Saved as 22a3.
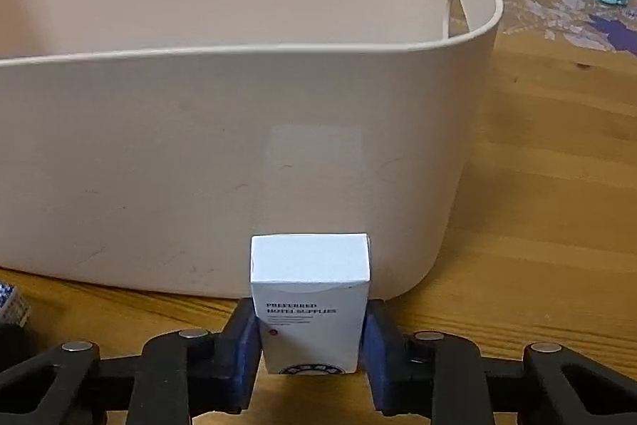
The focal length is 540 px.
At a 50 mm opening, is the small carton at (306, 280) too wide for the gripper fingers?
no
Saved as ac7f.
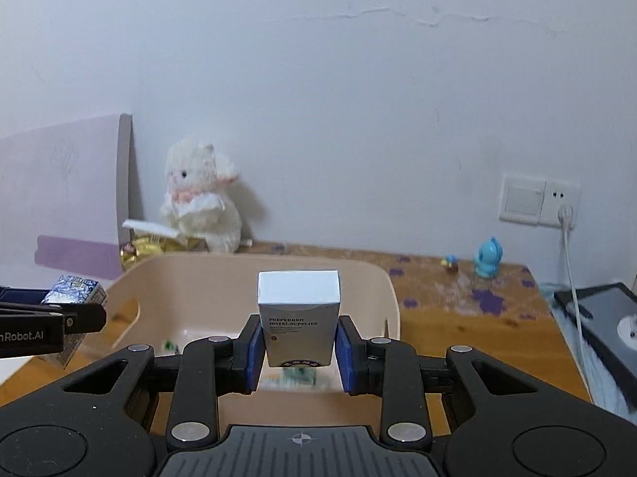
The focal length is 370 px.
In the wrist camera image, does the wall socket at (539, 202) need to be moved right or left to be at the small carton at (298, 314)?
left
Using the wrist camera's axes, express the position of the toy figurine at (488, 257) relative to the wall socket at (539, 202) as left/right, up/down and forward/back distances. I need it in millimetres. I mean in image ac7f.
125 mm to the left, 106 mm down and 6 mm back
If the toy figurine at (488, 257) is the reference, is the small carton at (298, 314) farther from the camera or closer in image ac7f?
closer
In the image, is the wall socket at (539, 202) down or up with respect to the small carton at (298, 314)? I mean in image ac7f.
up
